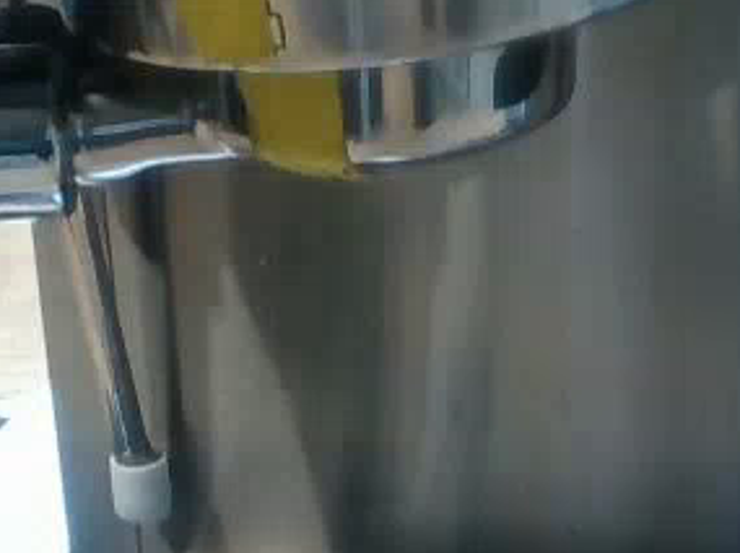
**Range to the steam wand at (123, 380) in mm?**
332mm from the camera.

**Determine whether pixel (608, 367) is positioned at a distance of less than 670mm from the camera. True or false?**
true

**From where this photo was taken, how far away is the metal holder at (370, 89) in mm?**
About 219mm from the camera.

